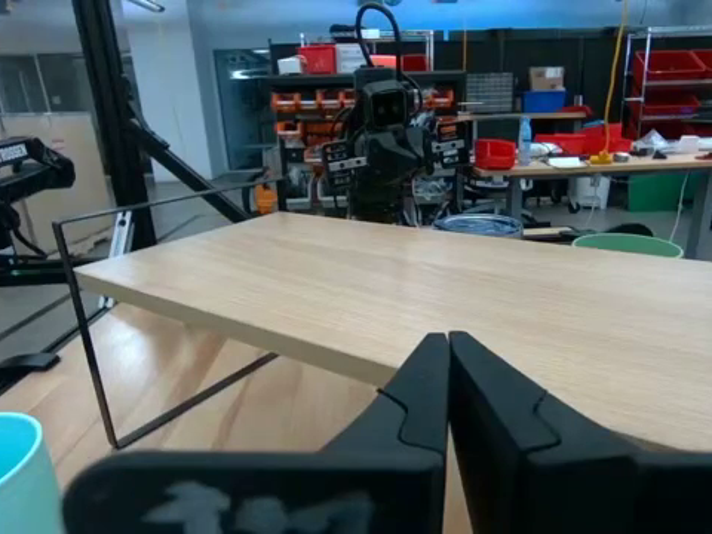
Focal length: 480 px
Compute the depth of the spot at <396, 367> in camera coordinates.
185 mm

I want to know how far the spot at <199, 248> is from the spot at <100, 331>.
312 mm

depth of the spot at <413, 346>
199 mm

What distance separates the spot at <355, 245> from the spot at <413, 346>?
161 mm

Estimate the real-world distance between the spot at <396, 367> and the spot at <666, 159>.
2827 mm

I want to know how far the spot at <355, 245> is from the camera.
351 mm

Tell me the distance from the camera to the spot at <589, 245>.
418 mm

